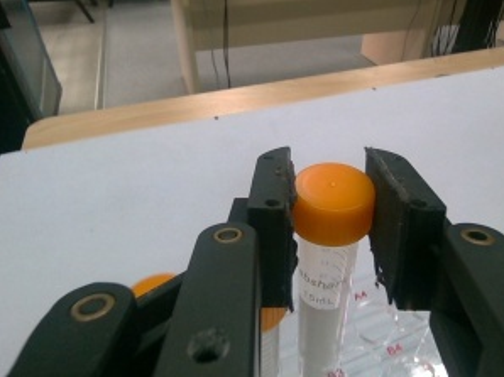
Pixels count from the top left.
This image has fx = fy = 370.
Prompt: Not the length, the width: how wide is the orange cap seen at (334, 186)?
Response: 2.0cm wide.

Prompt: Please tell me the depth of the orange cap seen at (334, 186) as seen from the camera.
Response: 9.8cm from the camera.

